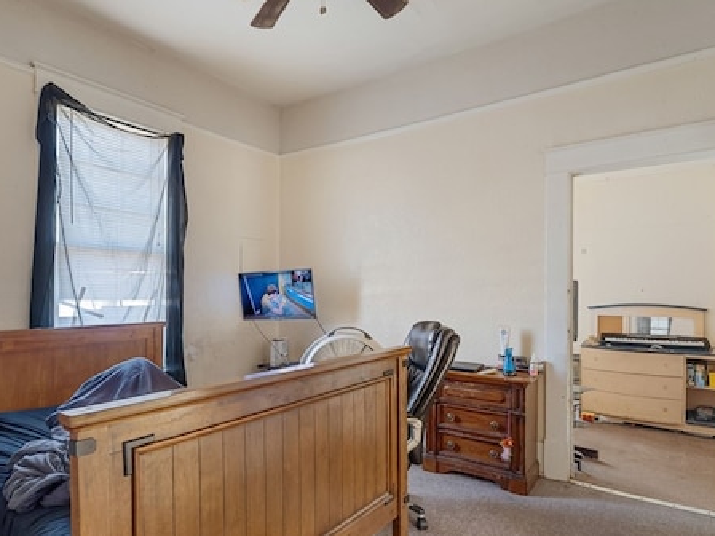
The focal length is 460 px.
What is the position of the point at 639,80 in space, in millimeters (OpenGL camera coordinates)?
(1619, 1090, -2990)

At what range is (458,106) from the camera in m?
3.51

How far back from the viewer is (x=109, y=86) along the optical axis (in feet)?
9.47

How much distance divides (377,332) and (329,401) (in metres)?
2.17

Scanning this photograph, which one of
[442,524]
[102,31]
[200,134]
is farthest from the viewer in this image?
[200,134]

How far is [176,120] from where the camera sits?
132 inches

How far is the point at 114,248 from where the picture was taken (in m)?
2.87

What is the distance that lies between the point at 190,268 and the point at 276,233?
41.4 inches

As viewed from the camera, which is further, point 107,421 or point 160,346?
point 160,346

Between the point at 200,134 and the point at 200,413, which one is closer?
the point at 200,413

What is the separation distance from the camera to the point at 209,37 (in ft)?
10.1

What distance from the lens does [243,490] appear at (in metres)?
1.29

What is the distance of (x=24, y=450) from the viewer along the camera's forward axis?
1.45 metres

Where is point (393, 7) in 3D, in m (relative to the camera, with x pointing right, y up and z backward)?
(0.16, 1.25, -2.30)

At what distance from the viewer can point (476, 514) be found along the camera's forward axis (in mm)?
2539

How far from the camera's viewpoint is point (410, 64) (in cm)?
364

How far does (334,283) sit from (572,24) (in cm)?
241

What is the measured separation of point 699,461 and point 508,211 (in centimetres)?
220

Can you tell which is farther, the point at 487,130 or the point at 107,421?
the point at 487,130

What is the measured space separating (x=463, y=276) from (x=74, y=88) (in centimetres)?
286

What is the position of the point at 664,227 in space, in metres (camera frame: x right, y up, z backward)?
(2.94, 0.38, -4.94)

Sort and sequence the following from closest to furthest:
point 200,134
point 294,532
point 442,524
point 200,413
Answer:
point 200,413, point 294,532, point 442,524, point 200,134

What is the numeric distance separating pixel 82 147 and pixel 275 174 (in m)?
1.84
